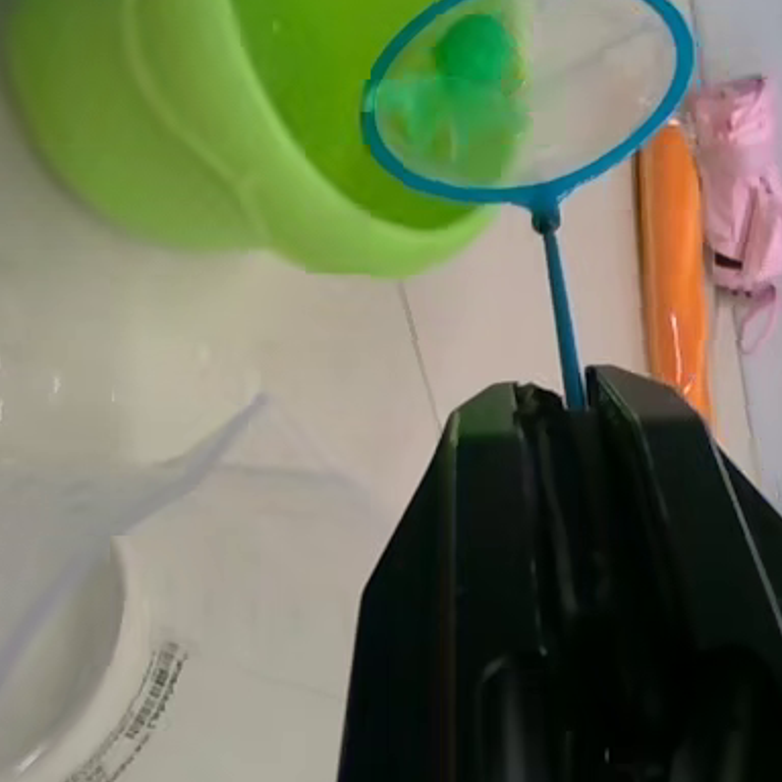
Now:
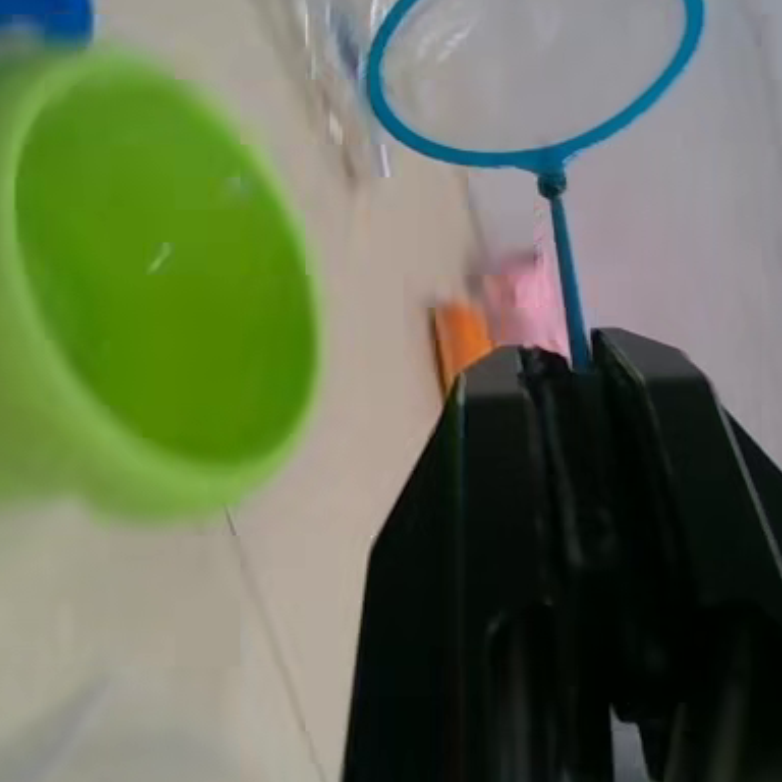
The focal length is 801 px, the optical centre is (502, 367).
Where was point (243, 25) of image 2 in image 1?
out of view
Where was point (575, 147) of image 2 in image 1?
moved
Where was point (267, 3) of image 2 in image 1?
out of view
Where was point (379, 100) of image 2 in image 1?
moved
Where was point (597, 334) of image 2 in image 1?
on the gripper
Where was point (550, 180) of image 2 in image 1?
moved
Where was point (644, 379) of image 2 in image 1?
on the gripper
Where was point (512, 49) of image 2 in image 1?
out of view
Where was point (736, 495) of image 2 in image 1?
on the gripper
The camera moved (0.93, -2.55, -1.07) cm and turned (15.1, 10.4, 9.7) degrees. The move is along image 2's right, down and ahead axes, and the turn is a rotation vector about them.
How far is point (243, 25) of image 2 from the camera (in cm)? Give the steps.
In image 1: out of view, so can't triangulate
Depth by eye ≈ 40.1 cm
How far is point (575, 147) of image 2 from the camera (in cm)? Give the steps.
In image 1: it moved, so can't triangulate
Depth by eye ≈ 16.6 cm
